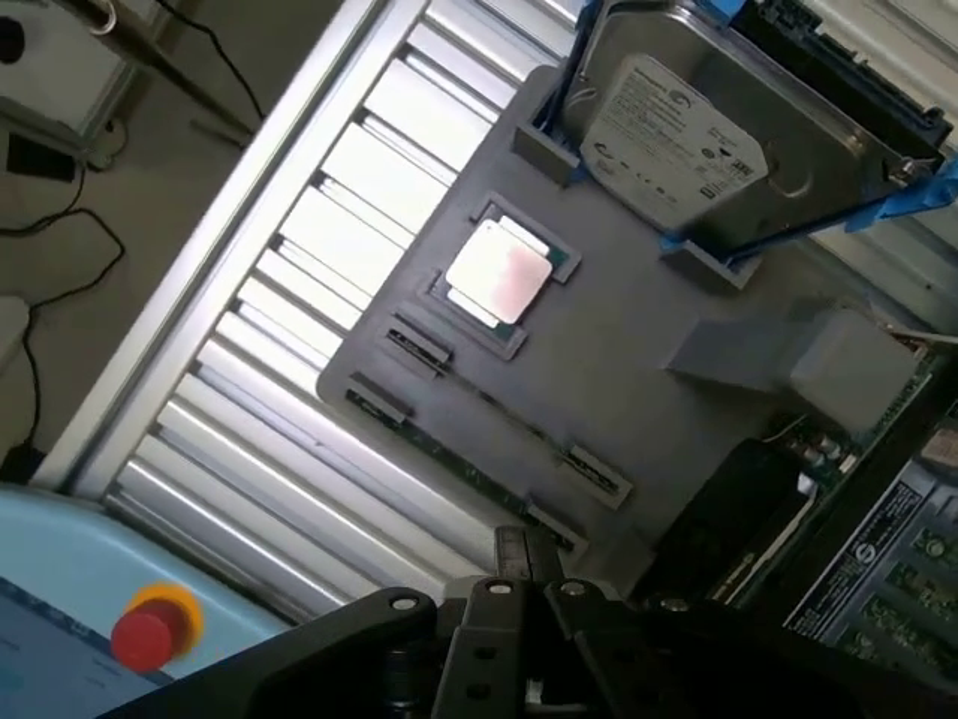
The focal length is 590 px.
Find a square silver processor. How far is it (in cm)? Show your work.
Pixel: (500, 270)
Endpoints: (466, 244), (536, 293)
Apparent span = √((536 − 466)² + (293 − 244)²) = 85 px
Physical span ≈ 4.2 cm
Depth = focal length × physical span / apparent span = 590 × 4.2 / 85 = 29.2 cm
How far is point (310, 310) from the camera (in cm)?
31.2
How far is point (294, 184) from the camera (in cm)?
30.7
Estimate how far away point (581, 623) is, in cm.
9.4
